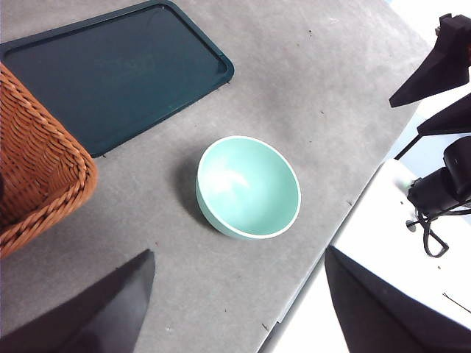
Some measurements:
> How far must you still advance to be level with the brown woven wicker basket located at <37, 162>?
0.185 meters more.
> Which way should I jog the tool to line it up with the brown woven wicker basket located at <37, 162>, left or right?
Left, no doubt.
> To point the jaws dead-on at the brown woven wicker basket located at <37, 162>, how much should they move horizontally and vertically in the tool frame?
It's 0.186 meters left and 0.024 meters down in the gripper's frame.
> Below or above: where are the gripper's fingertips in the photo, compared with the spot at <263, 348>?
In the photo, the gripper's fingertips are above the spot at <263, 348>.
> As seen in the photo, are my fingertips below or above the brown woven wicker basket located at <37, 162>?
The fingertips appear below the brown woven wicker basket located at <37, 162> in the photo.
